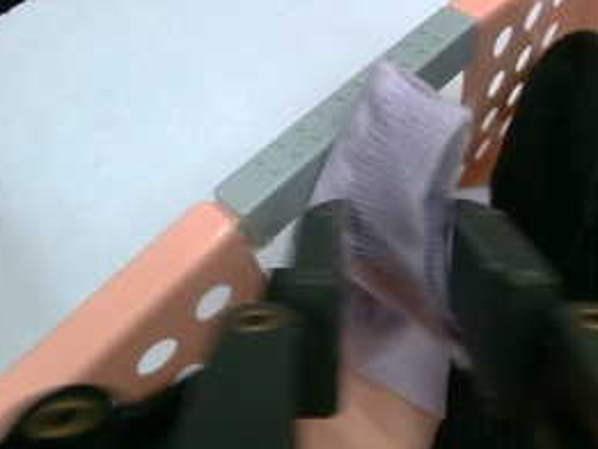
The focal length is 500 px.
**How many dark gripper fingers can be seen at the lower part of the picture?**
There are two gripper fingers.

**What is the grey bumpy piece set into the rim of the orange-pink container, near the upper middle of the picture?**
A grey plastic handle

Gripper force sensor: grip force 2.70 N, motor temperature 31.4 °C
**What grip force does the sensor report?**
The sensor reports a grip force of 2.70 N.

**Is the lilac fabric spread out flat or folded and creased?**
The lilac fabric is folded and creased.

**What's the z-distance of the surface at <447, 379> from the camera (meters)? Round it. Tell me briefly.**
The camera depth at the surface at <447, 379> is 0.14 metres.

